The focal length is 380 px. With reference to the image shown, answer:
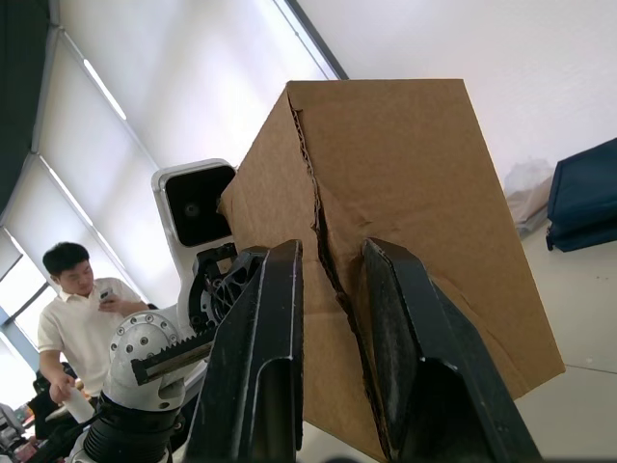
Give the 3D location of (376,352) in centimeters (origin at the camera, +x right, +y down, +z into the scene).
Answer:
(1.5, 2.7, 8.2)

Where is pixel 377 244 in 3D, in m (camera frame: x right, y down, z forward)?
(0.016, 0.004, 0.088)

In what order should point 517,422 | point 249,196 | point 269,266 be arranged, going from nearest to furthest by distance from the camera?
point 517,422, point 269,266, point 249,196

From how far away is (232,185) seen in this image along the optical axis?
0.192 meters

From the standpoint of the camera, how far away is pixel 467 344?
2.42 inches

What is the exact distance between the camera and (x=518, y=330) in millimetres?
113

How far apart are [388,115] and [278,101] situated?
0.034 meters

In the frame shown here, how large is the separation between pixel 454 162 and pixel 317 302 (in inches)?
2.46

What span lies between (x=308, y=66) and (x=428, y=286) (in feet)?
3.328

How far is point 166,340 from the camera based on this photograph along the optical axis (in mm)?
272

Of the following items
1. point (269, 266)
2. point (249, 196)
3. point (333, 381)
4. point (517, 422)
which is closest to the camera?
point (517, 422)

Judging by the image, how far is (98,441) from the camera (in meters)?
0.263

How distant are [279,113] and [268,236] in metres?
0.048

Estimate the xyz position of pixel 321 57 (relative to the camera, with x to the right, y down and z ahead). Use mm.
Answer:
(31, -435, 959)

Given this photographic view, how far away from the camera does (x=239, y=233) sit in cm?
19.5

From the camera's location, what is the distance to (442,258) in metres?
0.111

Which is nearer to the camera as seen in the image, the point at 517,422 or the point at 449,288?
the point at 517,422

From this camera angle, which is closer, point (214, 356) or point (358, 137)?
point (214, 356)

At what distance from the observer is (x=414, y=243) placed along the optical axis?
0.109 meters

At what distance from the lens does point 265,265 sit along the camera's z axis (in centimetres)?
7.7

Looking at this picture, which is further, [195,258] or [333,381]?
[195,258]

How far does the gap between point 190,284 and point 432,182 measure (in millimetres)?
146

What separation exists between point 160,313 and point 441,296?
25.2 centimetres
